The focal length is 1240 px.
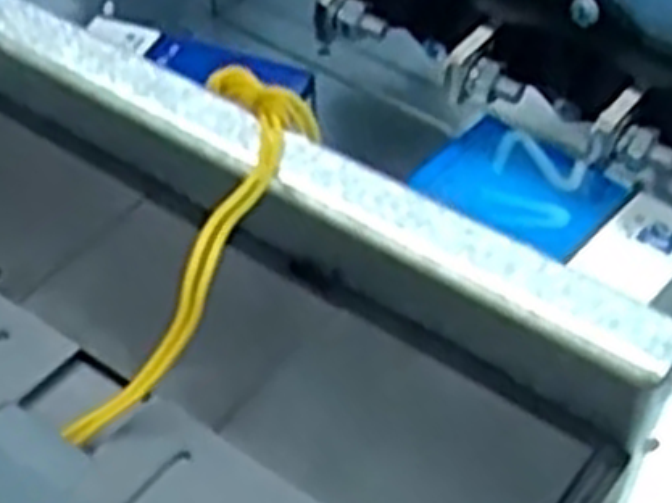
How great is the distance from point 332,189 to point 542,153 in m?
0.188

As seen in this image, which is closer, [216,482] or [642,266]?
[216,482]

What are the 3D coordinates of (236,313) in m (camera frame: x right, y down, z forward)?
(-0.019, 0.012, 0.229)

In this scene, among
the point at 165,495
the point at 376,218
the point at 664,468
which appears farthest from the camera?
the point at 664,468

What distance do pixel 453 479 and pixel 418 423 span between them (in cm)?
1.3

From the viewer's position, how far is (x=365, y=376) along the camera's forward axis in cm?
22.2

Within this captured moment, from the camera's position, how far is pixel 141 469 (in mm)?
206

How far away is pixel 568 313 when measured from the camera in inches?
8.28

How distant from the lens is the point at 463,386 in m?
0.222

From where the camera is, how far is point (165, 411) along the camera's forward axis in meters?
0.214

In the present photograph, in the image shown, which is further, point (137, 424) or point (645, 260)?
point (645, 260)

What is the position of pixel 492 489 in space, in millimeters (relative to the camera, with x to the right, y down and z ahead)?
(26, 40, 206)

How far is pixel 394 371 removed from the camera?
8.80 inches

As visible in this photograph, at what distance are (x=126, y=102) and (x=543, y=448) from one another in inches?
4.21

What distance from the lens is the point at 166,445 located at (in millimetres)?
209

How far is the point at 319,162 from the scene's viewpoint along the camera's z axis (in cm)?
23.6

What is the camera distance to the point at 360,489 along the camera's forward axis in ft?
0.672

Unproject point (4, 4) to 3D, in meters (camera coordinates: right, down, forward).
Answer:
(-0.072, -0.053, 0.266)

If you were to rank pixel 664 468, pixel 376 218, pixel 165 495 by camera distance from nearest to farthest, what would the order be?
pixel 165 495
pixel 376 218
pixel 664 468

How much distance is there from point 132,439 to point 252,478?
0.022 meters
